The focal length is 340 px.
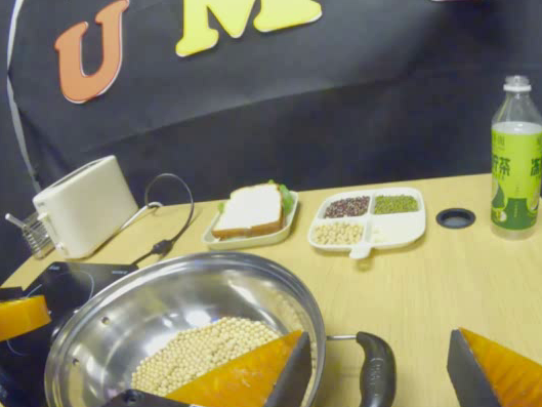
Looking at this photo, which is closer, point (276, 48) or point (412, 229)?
point (412, 229)

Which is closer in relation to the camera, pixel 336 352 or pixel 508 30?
pixel 336 352

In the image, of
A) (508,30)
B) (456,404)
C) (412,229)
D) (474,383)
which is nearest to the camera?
(474,383)

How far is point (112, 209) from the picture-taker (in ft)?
2.280

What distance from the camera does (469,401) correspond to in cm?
8.1

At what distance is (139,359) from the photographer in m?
0.298

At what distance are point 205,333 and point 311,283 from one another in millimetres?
140

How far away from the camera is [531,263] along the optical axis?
263mm

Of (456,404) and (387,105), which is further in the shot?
(387,105)

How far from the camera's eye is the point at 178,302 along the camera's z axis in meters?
0.345

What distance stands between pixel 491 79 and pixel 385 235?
44.6 cm

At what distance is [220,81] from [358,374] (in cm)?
71.2

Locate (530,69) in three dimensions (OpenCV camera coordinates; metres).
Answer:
(0.485, -0.319, 0.452)

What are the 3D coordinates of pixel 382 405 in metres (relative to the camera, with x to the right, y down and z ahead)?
(0.050, 0.124, 0.139)

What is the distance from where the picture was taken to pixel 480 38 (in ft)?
1.551

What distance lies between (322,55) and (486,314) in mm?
612

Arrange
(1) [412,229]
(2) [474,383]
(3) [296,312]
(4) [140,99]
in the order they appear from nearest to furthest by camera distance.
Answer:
(2) [474,383]
(3) [296,312]
(1) [412,229]
(4) [140,99]

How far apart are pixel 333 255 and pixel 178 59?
660 mm

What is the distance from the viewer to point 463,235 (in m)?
0.354

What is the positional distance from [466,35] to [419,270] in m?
0.530

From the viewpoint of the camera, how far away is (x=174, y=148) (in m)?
0.818

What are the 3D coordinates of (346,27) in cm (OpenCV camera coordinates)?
(12.5, -41.0, 57.5)

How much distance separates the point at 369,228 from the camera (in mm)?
415
